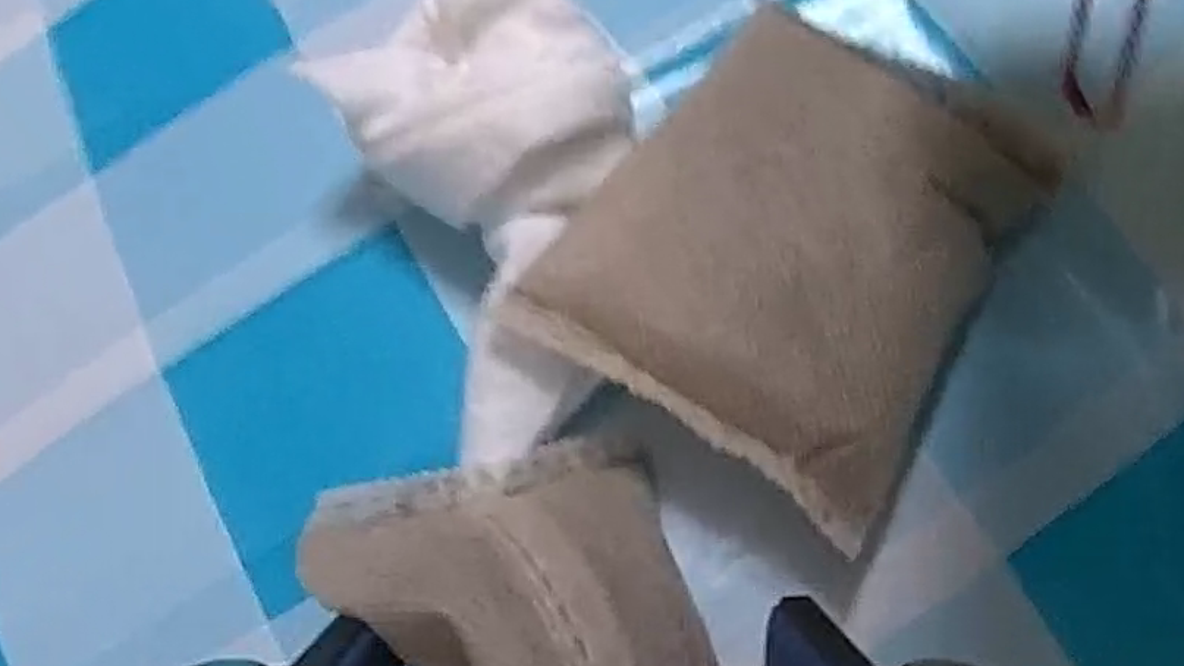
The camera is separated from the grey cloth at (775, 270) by 16.2 centimeters.
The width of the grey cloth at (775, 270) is 5.7 centimeters.
